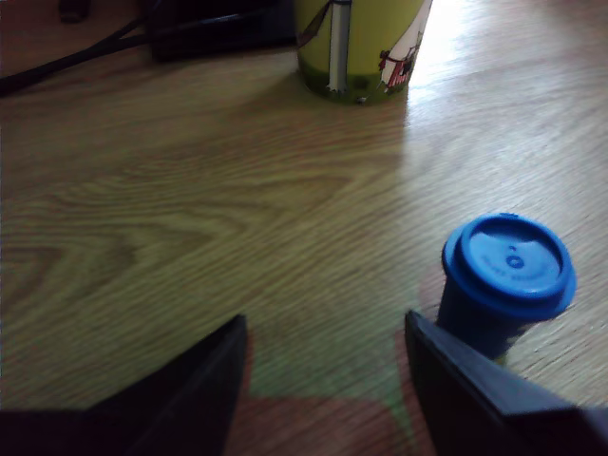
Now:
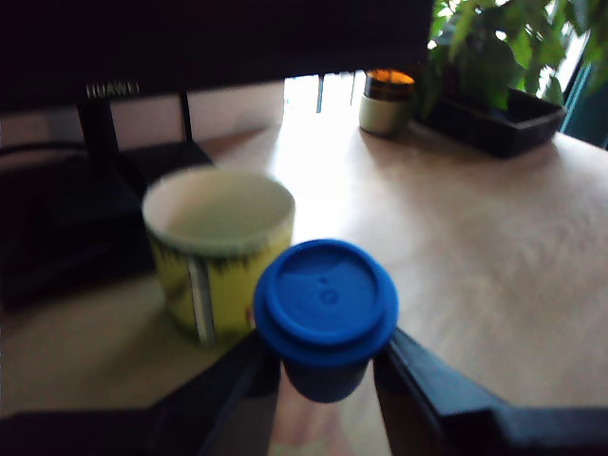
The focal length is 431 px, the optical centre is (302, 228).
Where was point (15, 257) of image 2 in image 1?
[159, 19]
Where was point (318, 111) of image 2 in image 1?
out of view
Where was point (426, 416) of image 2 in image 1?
on the gripper
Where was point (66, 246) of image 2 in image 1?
[204, 13]
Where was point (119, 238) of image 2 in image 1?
[250, 14]
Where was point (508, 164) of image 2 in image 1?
out of view
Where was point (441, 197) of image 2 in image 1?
[595, 15]
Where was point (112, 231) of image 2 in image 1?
[244, 6]
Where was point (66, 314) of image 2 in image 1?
[204, 69]
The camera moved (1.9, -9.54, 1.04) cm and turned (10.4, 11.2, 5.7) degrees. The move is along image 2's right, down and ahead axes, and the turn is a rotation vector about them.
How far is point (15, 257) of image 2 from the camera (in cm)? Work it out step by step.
Same point in image 1: (159, 19)
Lens distortion: small
With the camera's turn undone = (159, 19) rotated by (-10.4, -11.2, -5.7) degrees = (54, 114)
Disparity in y = 114 − 257 = -143 px
Pixels from centre = 114 − 228 = -114 px
Depth = (focal length × move down − pixels from centre × move ahead) / disparity = (431 × (-9.54) − (-114) × 1.04) / (-143) = (-4111.74 − (-118.56)) / (-143) = -3993.18 / (-143) = 27.9 cm
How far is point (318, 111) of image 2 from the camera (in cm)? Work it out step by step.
Same point in image 1: out of view, so can't triangulate
Depth ≈ 59.2 cm
